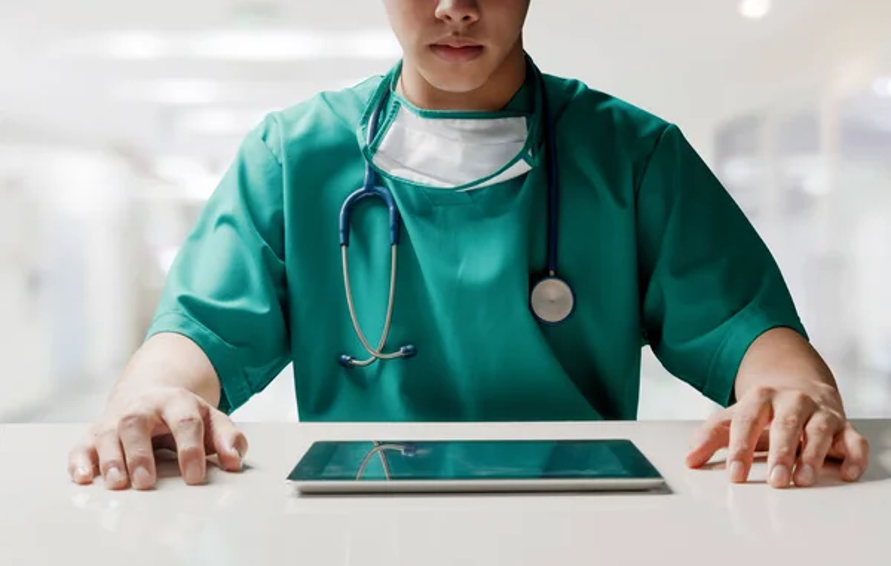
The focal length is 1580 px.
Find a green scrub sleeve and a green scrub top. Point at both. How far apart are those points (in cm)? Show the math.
Green scrub sleeve: at (236, 274), depth ≈ 127.2 cm
Green scrub top: at (472, 272), depth ≈ 126.6 cm
Offset in the image plane ≈ 19.0 cm
Depth offset = 127.2 − 126.6 = 0.6 cm
Total distance = √(offset in the image plane² + depth offset²) = √(19.0² + 0.6²) = 19.0 cm
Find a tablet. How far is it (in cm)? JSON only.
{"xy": [475, 467], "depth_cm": 94.9}
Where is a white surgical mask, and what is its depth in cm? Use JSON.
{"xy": [453, 149], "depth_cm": 129.1}
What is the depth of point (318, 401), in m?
1.312
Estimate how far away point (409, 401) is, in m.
1.287
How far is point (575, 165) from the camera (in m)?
1.296
